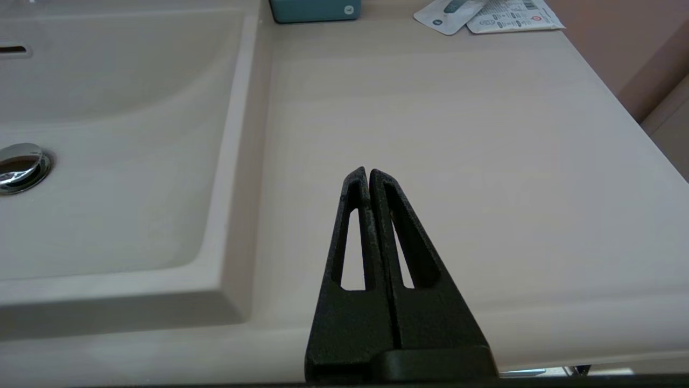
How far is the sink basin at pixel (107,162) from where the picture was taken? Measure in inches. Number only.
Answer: 15.6
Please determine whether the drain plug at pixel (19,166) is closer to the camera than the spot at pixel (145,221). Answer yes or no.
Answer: no
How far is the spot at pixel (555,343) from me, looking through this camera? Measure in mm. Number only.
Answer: 233
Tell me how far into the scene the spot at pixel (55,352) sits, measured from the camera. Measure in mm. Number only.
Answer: 235
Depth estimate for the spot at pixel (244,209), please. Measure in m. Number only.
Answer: 0.262
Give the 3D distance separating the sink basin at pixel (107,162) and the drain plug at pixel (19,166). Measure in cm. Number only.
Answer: 9.7
